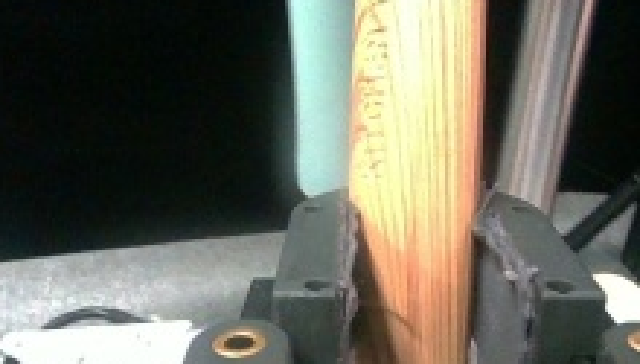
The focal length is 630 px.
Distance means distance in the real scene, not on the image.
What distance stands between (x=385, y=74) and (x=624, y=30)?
4.820 feet

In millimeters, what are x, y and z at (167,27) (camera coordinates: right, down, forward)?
(-270, -273, 1154)

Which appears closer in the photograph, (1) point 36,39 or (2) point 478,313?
(2) point 478,313

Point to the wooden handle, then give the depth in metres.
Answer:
(417,88), 0.095 metres

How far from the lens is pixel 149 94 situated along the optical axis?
1.213 metres

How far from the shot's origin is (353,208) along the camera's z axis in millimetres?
103

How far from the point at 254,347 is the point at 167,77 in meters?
1.184

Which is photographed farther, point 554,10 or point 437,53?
point 554,10

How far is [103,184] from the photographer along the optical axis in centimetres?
129.2

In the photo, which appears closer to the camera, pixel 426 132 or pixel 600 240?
pixel 426 132

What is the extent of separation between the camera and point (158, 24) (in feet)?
3.761

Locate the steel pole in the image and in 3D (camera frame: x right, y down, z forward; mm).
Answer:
[562,13], at (59, -41, 154)

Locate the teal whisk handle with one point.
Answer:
[321, 13]

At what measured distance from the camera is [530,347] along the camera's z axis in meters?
0.075

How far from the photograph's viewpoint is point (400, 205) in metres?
0.096

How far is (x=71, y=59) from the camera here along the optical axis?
1.144 meters

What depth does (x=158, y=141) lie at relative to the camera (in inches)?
49.95

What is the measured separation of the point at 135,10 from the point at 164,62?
106 mm

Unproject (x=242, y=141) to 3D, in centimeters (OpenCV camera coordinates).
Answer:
(-15.6, -8.2, 131.4)

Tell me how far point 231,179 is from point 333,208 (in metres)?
1.267
